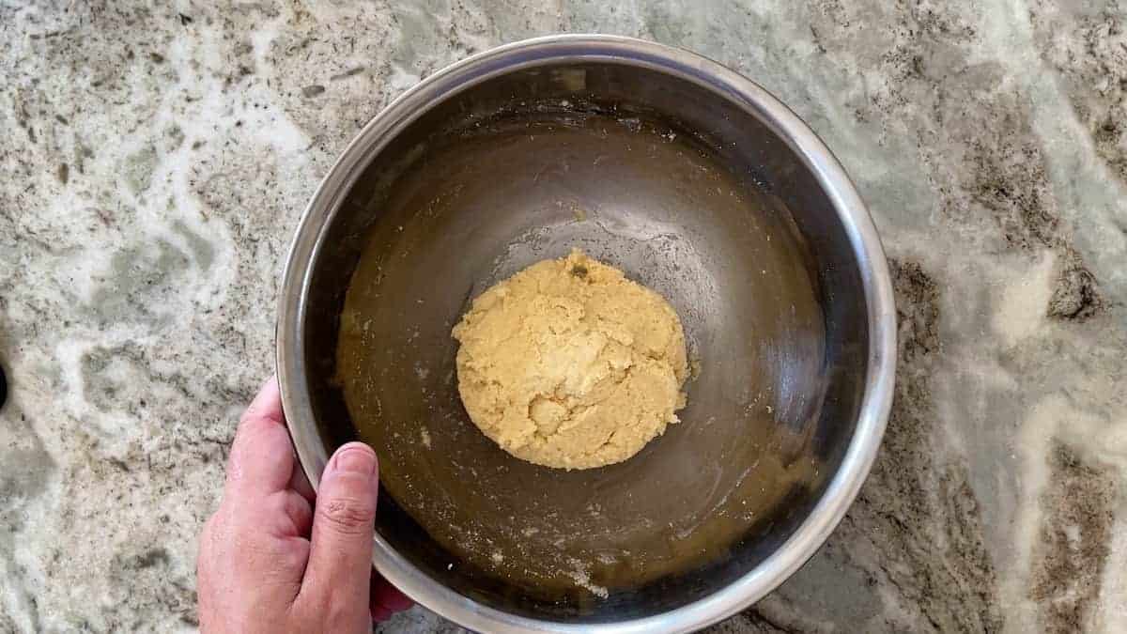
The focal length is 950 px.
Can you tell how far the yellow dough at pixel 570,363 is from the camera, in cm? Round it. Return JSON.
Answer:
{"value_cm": 42}
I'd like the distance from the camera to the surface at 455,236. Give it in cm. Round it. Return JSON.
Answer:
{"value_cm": 43}
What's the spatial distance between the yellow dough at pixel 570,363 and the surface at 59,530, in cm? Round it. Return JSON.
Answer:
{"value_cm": 27}
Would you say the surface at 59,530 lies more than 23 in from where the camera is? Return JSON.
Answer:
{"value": false}
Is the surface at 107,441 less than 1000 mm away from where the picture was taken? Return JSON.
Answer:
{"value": true}
